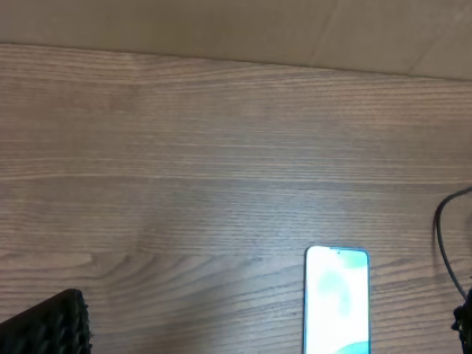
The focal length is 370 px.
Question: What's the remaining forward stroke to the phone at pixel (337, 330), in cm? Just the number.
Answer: 22.1

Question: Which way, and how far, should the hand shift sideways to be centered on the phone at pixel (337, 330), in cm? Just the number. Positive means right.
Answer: +8.1

